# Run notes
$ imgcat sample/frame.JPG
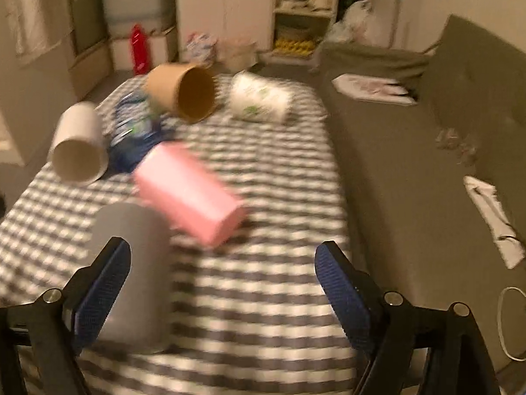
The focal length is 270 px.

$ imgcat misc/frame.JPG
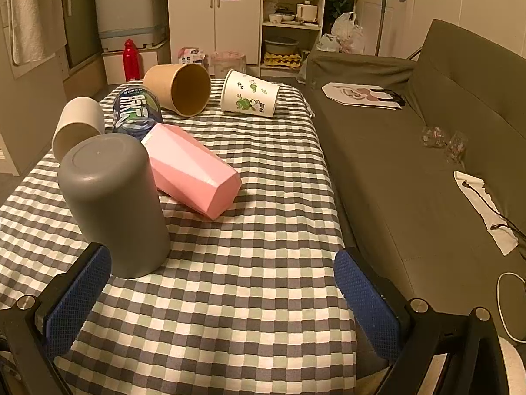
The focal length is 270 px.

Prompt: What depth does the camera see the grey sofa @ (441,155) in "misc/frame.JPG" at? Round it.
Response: ~0.69 metres

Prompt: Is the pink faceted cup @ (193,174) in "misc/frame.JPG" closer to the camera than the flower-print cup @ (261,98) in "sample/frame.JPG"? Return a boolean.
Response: true

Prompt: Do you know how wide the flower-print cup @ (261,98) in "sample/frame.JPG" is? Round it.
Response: ~0.09 metres

